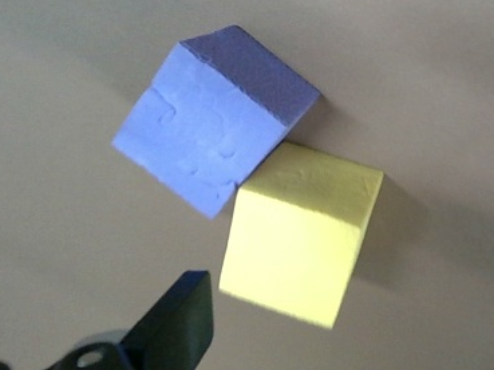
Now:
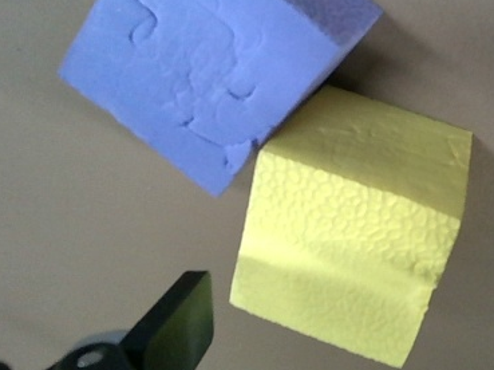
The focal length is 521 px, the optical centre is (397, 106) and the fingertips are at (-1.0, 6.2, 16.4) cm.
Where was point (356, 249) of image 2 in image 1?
[300, 250]
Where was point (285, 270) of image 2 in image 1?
[255, 266]
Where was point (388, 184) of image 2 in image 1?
[319, 208]
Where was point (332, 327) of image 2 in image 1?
[285, 303]
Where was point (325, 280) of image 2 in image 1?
[280, 272]
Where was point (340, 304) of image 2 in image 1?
[290, 287]
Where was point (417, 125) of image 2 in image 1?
[344, 168]
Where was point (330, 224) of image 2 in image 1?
[282, 235]
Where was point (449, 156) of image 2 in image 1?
[362, 188]
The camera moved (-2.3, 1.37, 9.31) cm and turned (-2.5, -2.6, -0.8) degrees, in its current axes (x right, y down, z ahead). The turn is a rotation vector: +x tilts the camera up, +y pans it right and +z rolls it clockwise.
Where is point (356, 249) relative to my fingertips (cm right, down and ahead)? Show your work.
Same point in image 1: (300, 250)
Lens distortion: small
Corrected for the turn = (300, 250) rotated by (2.5, 2.6, 0.8) degrees = (323, 224)
Shift in x = 323 − 356 = -33 px
Pixels from centre = 323 − 397 = -74 px
Depth = (focal length × move right − pixels from centre × move ahead) / shift = (521 × (-2.3) − (-74) × 9.31) / (-33) = (-1198.3 − (-688.94)) / (-33) = -509.36 / (-33) = 15.4 cm
Right of the camera = (x − centre x) × depth / focal length = (356 − 397) × 15.4 / 521 = -1.2 cm
Down from the camera = (y − centre y) × depth / focal length = (249 − 106) × 15.4 / 521 = 4.2 cm
From the fingertips = (right, down, depth) − fingertips = (-1.2, 4.2, 15.4) − (-1.0, 6.2, 16.4) = (-0.2, -2.0, -1.0) cm
If I closed now, would that point be between the fingertips? no
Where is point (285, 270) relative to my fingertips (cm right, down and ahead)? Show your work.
Same point in image 1: (255, 266)
Lens distortion: small
Corrected for the turn = (255, 266) rotated by (2.5, 2.6, 0.8) degrees = (280, 238)
Shift in y = 238 − 270 = -32 px
Pixels from centre = 238 − 106 = 132 px
Depth = (focal length × move down − pixels from centre × move ahead) / shift = (521 × 1.37 − 132 × 9.31) / (-32) = (713.77 − 1228.92) / (-32) = -515.15 / (-32) = 16.1 cm
Right of the camera = (x − centre x) × depth / focal length = (285 − 397) × 16.1 / 521 = -3.5 cm
Down from the camera = (y − centre y) × depth / focal length = (270 − 106) × 16.1 / 521 = 5.1 cm
From the fingertips = (right, down, depth) − fingertips = (-3.5, 5.1, 16.1) − (-1.0, 6.2, 16.4) = (-2.5, -1.1, -0.3) cm
If I closed now, would that point be between the fingertips? maybe
